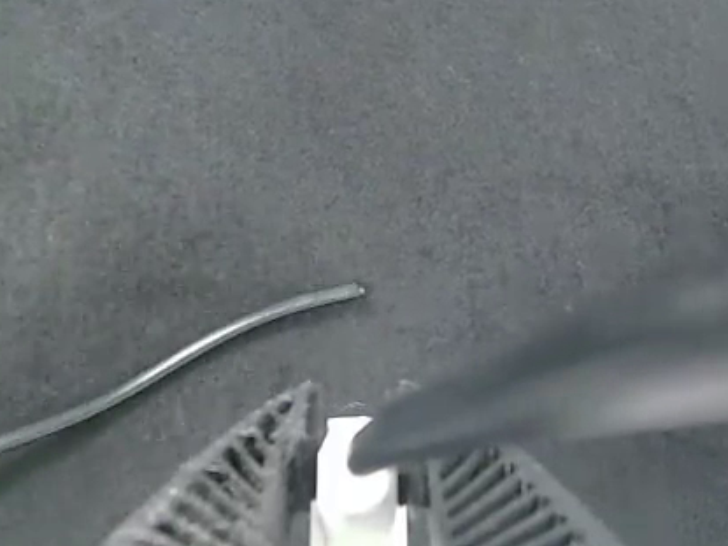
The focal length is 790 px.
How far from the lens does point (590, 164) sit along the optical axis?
0.25 metres

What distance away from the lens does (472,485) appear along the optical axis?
0.340 feet

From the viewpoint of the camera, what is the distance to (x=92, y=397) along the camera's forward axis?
8.61 inches

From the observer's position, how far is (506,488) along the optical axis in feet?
0.33

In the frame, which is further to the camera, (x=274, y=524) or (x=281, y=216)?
(x=281, y=216)

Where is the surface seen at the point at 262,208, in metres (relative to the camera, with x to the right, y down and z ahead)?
(-0.030, -0.019, 0.236)

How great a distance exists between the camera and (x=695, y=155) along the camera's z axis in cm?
25.0

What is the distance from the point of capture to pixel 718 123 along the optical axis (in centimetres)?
25.4

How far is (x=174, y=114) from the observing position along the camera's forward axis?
0.24m

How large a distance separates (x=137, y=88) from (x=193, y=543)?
18.0cm

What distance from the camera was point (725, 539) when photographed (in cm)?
21.7

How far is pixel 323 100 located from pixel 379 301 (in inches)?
2.57

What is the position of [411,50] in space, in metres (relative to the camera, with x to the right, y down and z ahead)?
(0.015, -0.070, 0.254)

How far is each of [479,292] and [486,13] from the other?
0.307 ft

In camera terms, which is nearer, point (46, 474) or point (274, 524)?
point (274, 524)

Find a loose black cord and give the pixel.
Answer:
[127,392]

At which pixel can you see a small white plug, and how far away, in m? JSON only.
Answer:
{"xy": [356, 513], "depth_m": 0.116}

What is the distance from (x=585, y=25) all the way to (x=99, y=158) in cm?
15.8
